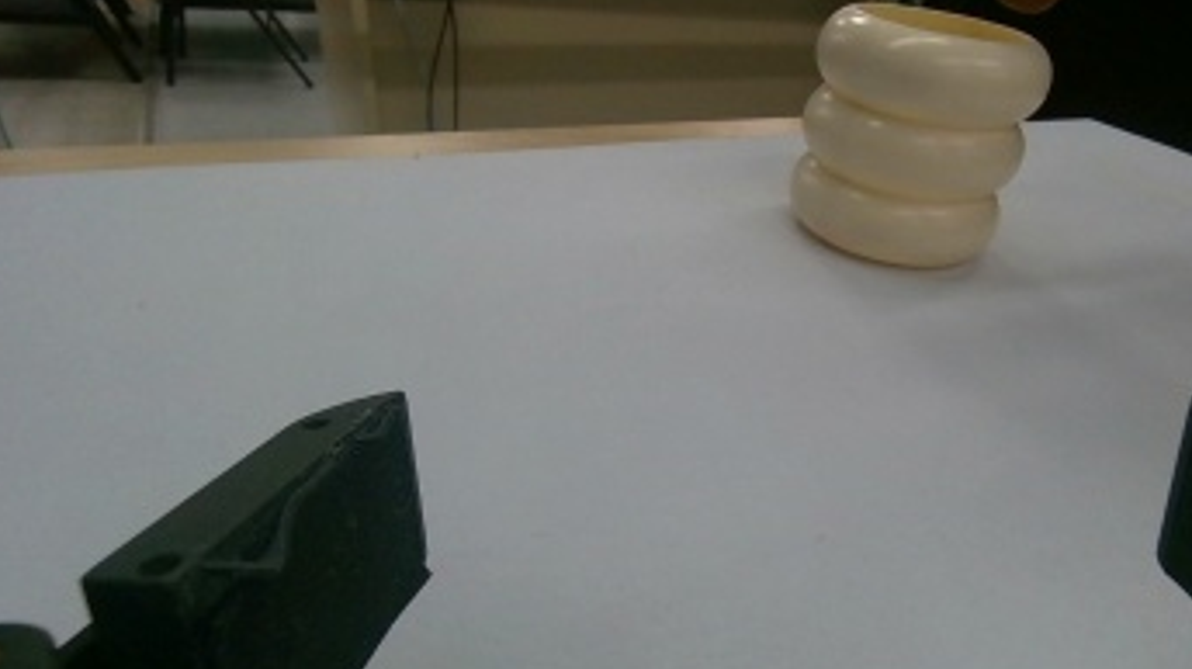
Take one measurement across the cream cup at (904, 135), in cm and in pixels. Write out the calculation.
Physical span ~ 9.7 cm
Edge pixels: (805, 116), (1019, 158)
Apparent span = sqrt((1019 - 805)**2 + (158 - 116)**2) = 218 px
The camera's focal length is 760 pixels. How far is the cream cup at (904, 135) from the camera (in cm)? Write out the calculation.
Distance = focal length * physical span / apparent span = 760 * 9.7 / 218 = 33.8 cm
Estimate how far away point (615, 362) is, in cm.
25.8
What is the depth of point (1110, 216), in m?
0.463
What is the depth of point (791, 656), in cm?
17.0
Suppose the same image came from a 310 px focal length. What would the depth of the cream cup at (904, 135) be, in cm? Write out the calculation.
Distance = focal length * physical span / apparent span = 310 * 9.7 / 218 = 13.8 cm
